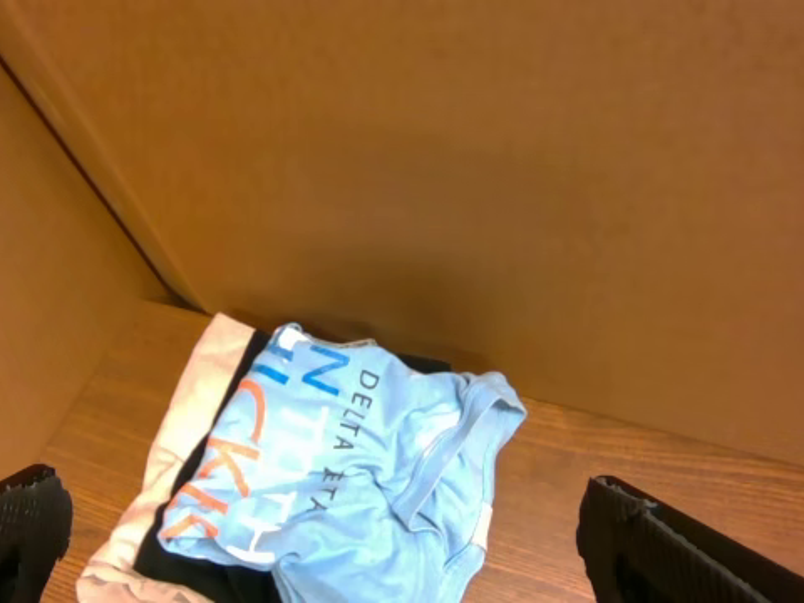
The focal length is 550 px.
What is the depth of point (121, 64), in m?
0.32
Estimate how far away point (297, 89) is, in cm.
29.5
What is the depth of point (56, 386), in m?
0.56
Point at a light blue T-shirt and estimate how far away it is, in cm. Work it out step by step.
Position in the image: (334, 496)
Endpoints: (209, 435), (490, 515)
Size in the image = √((490 − 209)² + (515 − 435)²) = 292 px
True size ≈ 21.2 cm
Depth = focal length × true size / size in the image = 550 × 21.2 / 292 = 39.9 cm
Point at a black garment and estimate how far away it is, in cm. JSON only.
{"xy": [208, 577], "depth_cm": 38.9}
